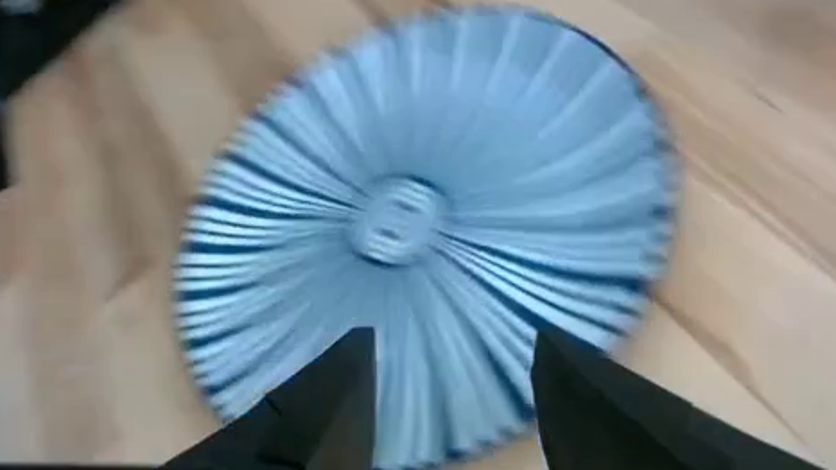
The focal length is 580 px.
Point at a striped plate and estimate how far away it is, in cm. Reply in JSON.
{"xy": [438, 198], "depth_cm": 26.0}
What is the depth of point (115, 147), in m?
0.415
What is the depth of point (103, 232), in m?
0.372
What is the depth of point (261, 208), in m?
0.290
